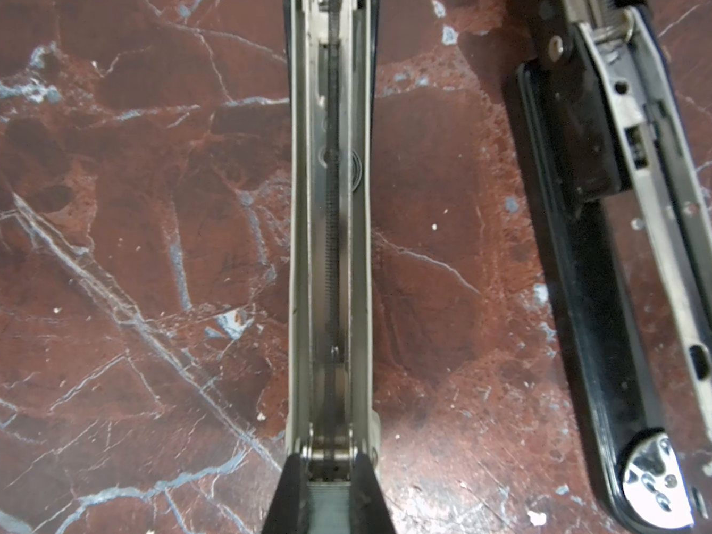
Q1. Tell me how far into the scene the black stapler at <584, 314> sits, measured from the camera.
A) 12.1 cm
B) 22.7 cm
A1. A

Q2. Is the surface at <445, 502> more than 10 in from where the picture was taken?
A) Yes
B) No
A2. B

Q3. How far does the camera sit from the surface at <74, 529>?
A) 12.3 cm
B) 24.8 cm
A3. A

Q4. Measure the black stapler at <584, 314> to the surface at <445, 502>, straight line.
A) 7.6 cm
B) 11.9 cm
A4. A

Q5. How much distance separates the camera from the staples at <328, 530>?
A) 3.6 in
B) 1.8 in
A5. A

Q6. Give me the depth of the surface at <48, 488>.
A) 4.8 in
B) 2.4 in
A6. A

